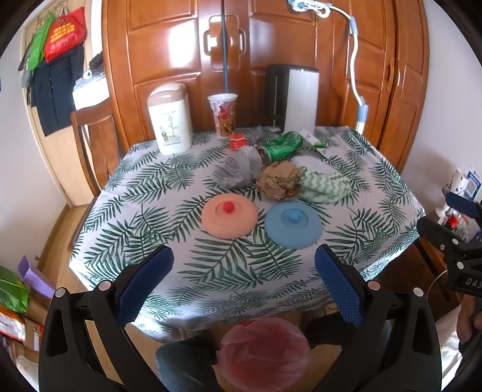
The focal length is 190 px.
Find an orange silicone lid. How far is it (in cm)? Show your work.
Location: (229, 215)
Edges: (201, 216), (258, 216)
Size in the image = 258 - 201 = 57 px
True size ≈ 9.5 cm
Depth = focal length * true size / size in the image = 190 * 9.5 / 57 = 31.7 cm
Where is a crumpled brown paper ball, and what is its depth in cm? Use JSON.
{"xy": [280, 180], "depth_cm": 29.5}
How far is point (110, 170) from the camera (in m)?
0.819
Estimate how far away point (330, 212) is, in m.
0.314
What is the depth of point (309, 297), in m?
0.429
